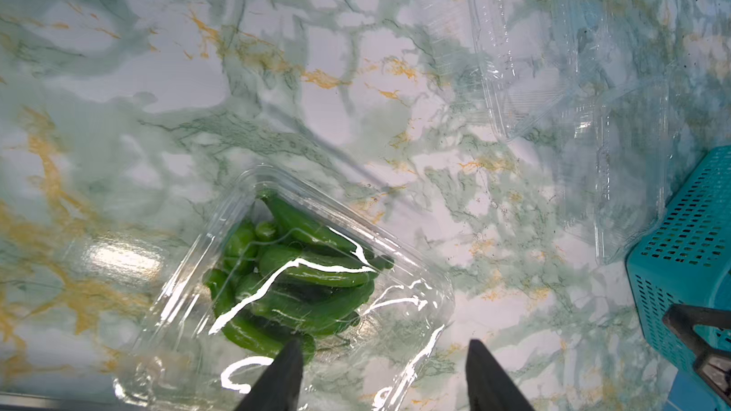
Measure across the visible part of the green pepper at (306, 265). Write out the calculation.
True size: about 8.5 cm
Endpoints: (260, 258), (375, 277)
Size in pixels = sqrt((375 - 260)^2 + (277 - 258)^2) = 117 px
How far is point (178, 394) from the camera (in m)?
0.226
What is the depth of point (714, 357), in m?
0.164
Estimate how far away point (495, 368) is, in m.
0.080
